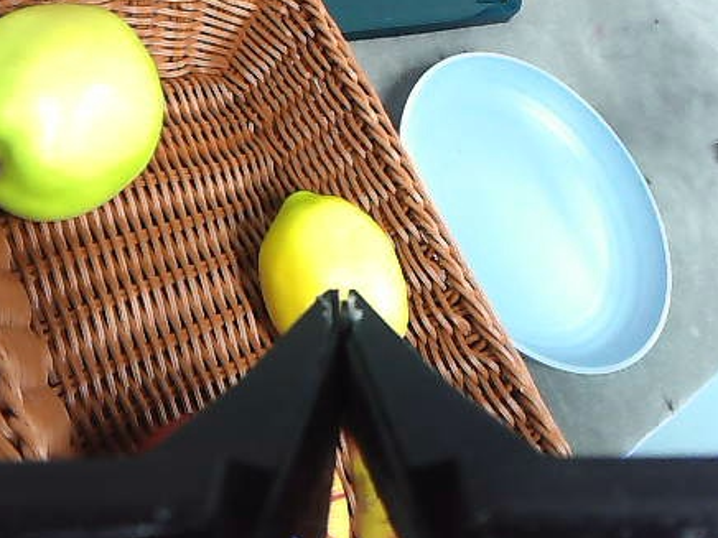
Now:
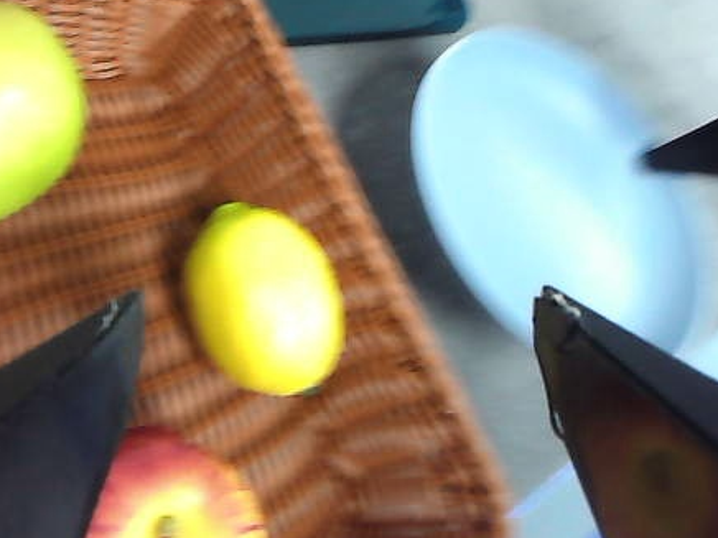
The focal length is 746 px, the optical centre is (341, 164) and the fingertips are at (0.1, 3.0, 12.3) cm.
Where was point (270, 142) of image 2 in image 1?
[336, 132]
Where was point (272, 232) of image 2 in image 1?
[344, 219]
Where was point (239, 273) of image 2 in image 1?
[315, 259]
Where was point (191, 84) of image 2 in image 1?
[258, 79]
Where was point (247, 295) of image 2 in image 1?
[323, 279]
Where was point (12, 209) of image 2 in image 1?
[101, 201]
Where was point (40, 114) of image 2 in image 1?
[125, 111]
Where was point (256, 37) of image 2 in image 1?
[319, 30]
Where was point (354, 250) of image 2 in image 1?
[422, 235]
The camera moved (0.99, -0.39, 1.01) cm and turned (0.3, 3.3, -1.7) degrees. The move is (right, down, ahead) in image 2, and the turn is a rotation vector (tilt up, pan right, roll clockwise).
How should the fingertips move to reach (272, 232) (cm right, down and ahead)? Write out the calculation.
In image 1: (344, 219)
Lens distortion: small
Corrected for the turn = (344, 219) rotated by (-0.3, -3.3, 1.7) degrees = (299, 222)
Parallax in x = 299 - 272 = 27 px
Pixels from centre = 299 - 341 = -42 px
Depth = (focal length · move right - pixels from centre · move ahead) / parallax = (746 · 0.99 - (-42) · 1.01) / 27 = (738.54 - (-42.42)) / 27 = 780.96 / 27 = 28.9 cm
Right of the camera = (x - centre x) · depth / focal length = (272 - 341) · 28.9 / 746 = -2.7 cm
Down from the camera = (y - centre y) · depth / focal length = (232 - 164) · 28.9 / 746 = 2.6 cm
Offset = (right, down, depth) - fingertips = (-2.7, 2.6, 28.9) - (0.1, 3.0, 12.3) = (-2.8, -0.4, 16.6) cm
If I closed now, would that point be between the fingertips? no
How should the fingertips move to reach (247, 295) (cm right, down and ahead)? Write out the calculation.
In image 1: (323, 279)
Lens distortion: small
Corrected for the turn = (323, 279) rotated by (-0.3, -3.3, 1.7) degrees = (276, 282)
Parallax in x = 276 - 247 = 29 px
Pixels from centre = 276 - 341 = -65 px
Depth = (focal length · move right - pixels from centre · move ahead) / parallax = (746 · 0.99 - (-65) · 1.01) / 29 = (738.54 - (-65.65)) / 29 = 804.19 / 29 = 27.7 cm
Right of the camera = (x - centre x) · depth / focal length = (247 - 341) · 27.7 / 746 = -3.5 cm
Down from the camera = (y - centre y) · depth / focal length = (295 - 164) · 27.7 / 746 = 4.9 cm
Offset = (right, down, depth) - fingertips = (-3.5, 4.9, 27.7) - (0.1, 3.0, 12.3) = (-3.6, 1.9, 15.4) cm
If I closed now, would that point be between the fingertips? no
